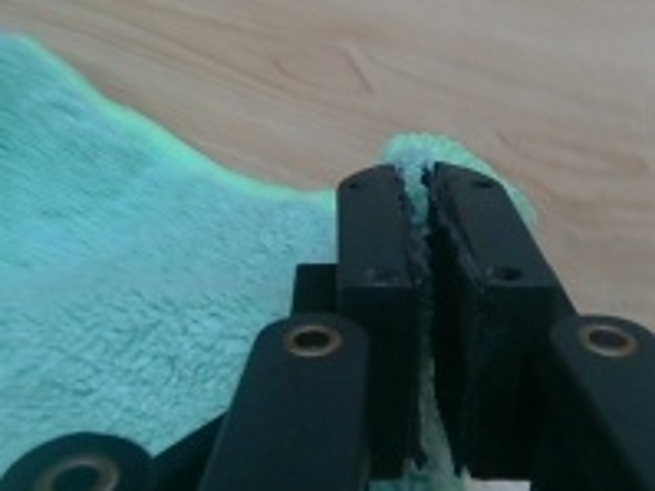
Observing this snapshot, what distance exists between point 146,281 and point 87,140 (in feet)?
0.155

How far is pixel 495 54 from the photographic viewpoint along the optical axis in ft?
0.636

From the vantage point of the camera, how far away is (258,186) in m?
0.177

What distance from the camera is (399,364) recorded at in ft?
0.262

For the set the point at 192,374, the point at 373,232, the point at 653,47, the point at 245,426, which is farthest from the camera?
the point at 653,47

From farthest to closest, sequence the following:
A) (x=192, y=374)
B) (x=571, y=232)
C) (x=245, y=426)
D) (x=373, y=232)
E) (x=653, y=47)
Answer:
(x=653, y=47), (x=571, y=232), (x=192, y=374), (x=373, y=232), (x=245, y=426)

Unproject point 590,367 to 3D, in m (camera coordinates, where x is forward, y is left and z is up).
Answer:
(0.067, -0.025, -0.011)

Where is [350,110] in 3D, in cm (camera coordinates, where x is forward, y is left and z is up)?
(19.1, -0.6, 3.7)

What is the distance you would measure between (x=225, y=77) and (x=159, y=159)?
1.44 inches

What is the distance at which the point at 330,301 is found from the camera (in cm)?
8.8

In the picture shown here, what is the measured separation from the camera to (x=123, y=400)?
139 millimetres

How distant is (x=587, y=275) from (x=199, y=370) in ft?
0.279

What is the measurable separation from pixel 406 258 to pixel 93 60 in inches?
6.48

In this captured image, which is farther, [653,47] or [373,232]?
[653,47]

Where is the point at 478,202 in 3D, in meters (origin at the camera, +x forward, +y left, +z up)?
(0.094, -0.020, 0.006)

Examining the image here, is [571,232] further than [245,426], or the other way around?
[571,232]

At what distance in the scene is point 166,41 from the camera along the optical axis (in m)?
0.215

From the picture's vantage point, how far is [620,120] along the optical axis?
17.6 centimetres

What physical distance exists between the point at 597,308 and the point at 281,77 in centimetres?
10.5

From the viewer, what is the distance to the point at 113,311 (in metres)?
0.159

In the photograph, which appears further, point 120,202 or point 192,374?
point 120,202

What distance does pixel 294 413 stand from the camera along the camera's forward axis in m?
0.063
